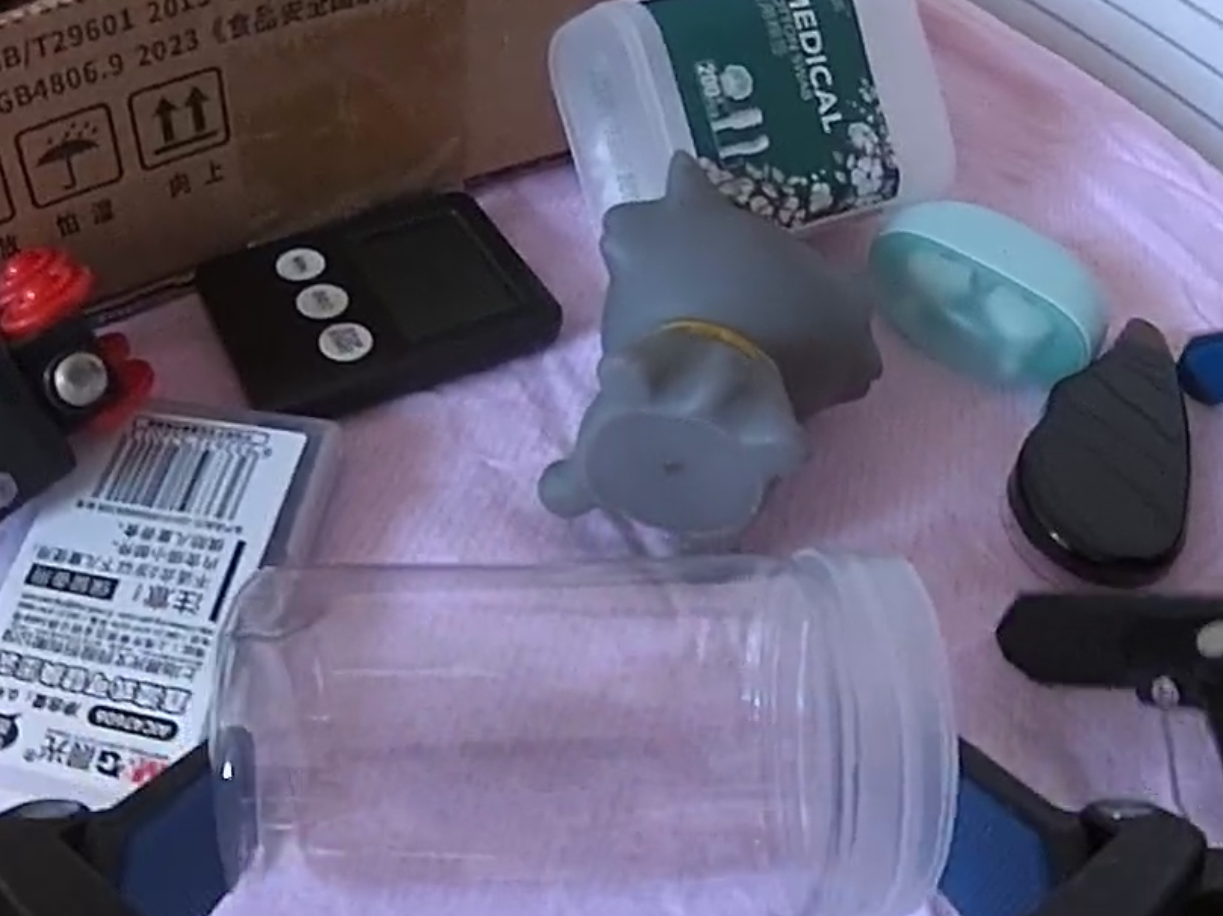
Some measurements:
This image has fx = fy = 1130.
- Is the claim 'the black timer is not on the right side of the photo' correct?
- yes
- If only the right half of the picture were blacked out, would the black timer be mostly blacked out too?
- no
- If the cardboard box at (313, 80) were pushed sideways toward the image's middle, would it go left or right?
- right
